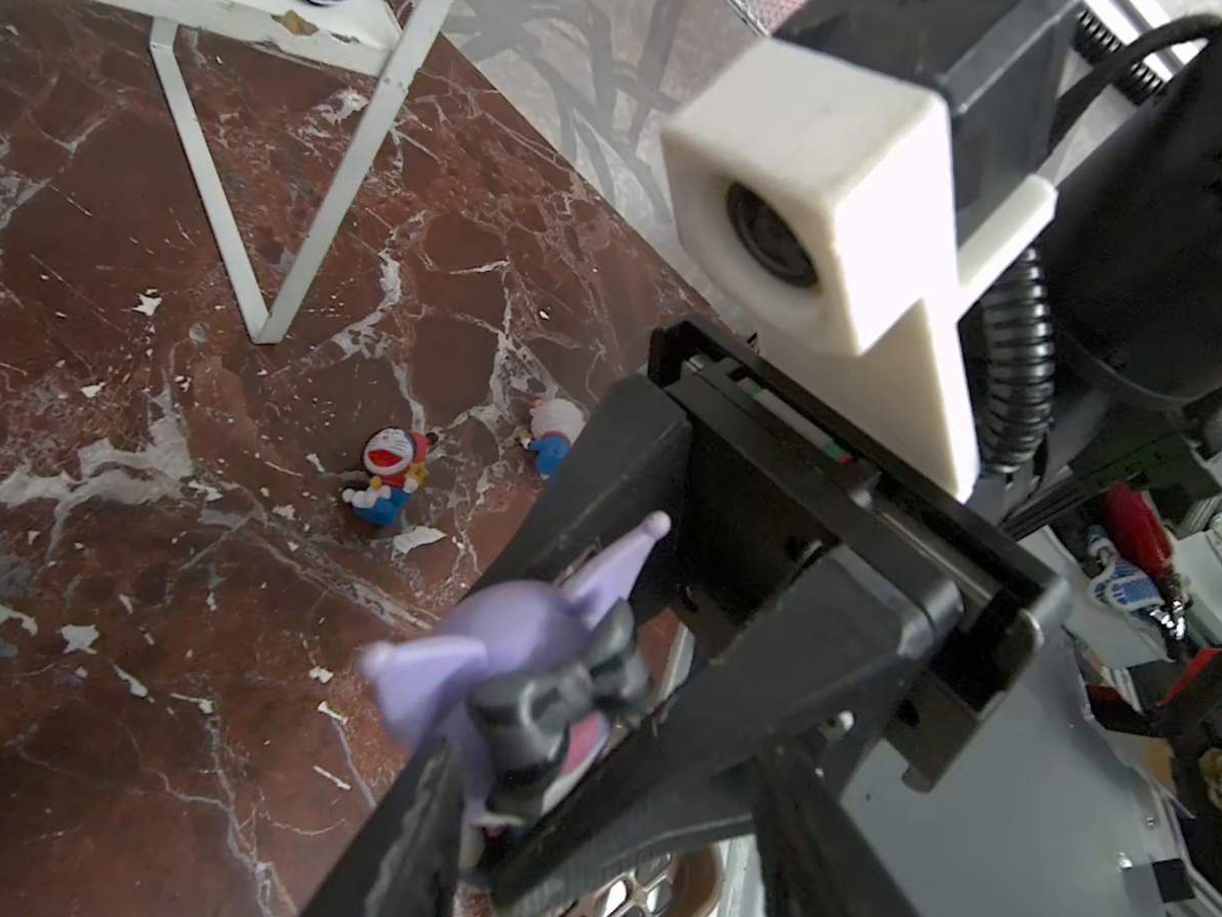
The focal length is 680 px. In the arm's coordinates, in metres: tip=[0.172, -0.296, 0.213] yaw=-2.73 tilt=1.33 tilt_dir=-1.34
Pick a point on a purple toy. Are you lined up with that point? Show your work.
Purple toy: pixel (473, 686)
Where the gripper would land if lowered straight down: (557, 803)
Offset right in the image: about -0.018 m
Offset up in the image: about 0.009 m
Image right, in the arm's axes = (cos(yaw), sin(yaw)) = (cos(-2.73), sin(-2.73)) = (-0.916, -0.400)
Image up, in the arm's axes = (-sin(yaw), cos(yaw)) = (0.400, -0.916)
Move = offset right * image right + offset up * image up = -0.018 * (-0.916, -0.400) + 0.009 * (0.400, -0.916) = (0.020, -0.001) m
New position = tip + move = (0.172, -0.296) + (0.020, -0.001) = (0.192, -0.297) m
Distance to move = sqrt(0.020^2 + (-0.001)^2) = 0.02002 m
Lined up (within 0.02 m)? 0.02002 >= 0.02, so no
